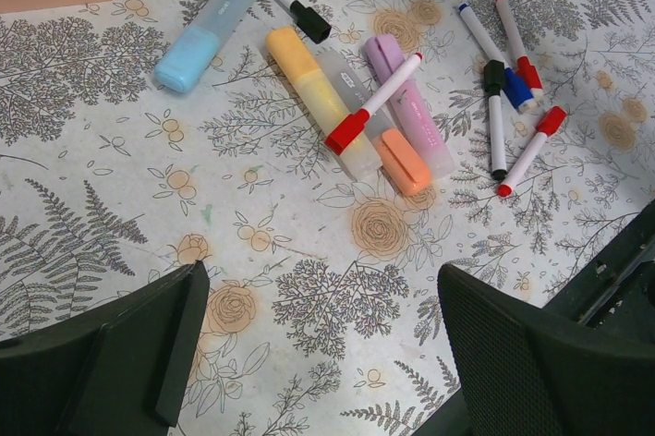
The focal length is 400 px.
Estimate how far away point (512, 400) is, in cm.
8.9
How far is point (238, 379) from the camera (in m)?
0.209
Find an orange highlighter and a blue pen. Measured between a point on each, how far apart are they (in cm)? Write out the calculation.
Orange highlighter: at (406, 170), depth ≈ 26.0 cm
Blue pen: at (184, 62), depth ≈ 24.1 cm
Offset in the image plane ≈ 15.3 cm
Depth offset = 26.0 − 24.1 = 1.9 cm
Total distance = √(offset in the image plane² + depth offset²) = √(15.3² + 1.9²) = 15.4 cm
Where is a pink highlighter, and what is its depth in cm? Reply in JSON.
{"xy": [382, 48], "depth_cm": 28.9}
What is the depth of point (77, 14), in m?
0.253
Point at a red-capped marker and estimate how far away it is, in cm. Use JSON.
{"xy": [548, 126], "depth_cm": 31.8}
